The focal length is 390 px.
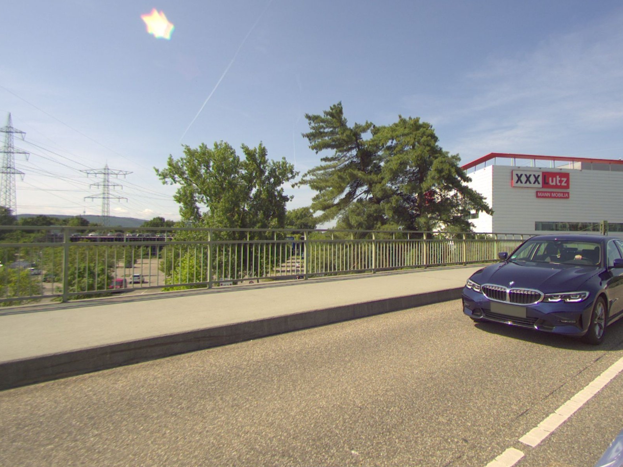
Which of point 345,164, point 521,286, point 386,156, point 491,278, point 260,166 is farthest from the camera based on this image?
point 260,166

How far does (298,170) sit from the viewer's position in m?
49.4

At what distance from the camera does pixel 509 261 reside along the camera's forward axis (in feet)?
23.0

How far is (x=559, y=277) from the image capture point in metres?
5.15

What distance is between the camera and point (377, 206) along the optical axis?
21.9 metres

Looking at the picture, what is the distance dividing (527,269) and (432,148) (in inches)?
647

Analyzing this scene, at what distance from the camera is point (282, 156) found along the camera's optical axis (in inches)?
1919

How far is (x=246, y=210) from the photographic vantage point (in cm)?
4631

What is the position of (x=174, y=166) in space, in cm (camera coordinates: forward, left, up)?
(4493, 1564, 738)

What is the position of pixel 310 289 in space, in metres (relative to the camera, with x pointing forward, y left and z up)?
(7.85, 0.01, -1.09)

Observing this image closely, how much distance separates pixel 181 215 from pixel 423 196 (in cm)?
3370

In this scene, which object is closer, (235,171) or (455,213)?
(455,213)

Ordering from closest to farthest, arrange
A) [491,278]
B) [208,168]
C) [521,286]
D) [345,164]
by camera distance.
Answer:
[521,286] < [491,278] < [345,164] < [208,168]

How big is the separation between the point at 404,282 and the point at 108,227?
243 inches

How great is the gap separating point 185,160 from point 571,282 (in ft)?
141

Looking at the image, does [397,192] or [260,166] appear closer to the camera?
[397,192]

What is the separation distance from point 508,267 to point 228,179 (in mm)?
43409

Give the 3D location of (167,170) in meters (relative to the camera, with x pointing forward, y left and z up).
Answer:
(46.16, 16.76, 7.16)

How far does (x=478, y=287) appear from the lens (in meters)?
5.91

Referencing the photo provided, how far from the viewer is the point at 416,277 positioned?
33.1ft

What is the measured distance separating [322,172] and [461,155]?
9.14 metres

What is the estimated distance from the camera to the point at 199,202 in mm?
48313

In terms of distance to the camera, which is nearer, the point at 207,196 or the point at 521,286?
the point at 521,286
